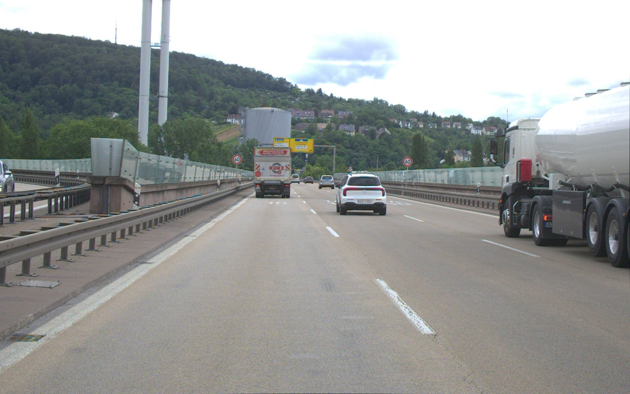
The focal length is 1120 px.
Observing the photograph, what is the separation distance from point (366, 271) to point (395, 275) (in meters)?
0.89

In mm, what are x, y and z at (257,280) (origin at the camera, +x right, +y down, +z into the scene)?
(-817, 1271, 16422)

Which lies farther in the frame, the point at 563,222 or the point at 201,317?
the point at 563,222

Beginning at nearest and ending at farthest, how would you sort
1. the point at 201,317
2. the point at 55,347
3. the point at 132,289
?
the point at 55,347, the point at 201,317, the point at 132,289

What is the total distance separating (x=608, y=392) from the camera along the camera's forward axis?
8049 millimetres

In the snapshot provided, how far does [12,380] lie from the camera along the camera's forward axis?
328 inches

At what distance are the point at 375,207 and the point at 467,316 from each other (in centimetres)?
3198

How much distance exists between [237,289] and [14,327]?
475cm

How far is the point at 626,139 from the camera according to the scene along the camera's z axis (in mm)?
19575

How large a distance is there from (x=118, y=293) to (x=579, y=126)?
12.3 metres

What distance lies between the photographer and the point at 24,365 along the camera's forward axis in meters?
9.00

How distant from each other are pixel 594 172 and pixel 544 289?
24.3 feet

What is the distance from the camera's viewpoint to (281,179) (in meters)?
76.2

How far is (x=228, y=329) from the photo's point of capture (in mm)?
11155

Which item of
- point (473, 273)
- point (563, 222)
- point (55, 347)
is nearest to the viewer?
point (55, 347)

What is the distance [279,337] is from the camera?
1071 centimetres

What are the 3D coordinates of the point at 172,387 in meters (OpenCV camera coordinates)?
(-1.02, 1.39, 8.12)

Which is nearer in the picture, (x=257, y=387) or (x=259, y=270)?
(x=257, y=387)

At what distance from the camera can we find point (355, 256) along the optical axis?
70.9 feet

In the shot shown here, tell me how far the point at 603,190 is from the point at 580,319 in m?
9.80

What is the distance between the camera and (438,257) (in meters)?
21.6

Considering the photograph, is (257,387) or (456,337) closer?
(257,387)

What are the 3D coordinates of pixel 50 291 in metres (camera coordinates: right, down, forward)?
(-3.18, 1.18, 13.60)
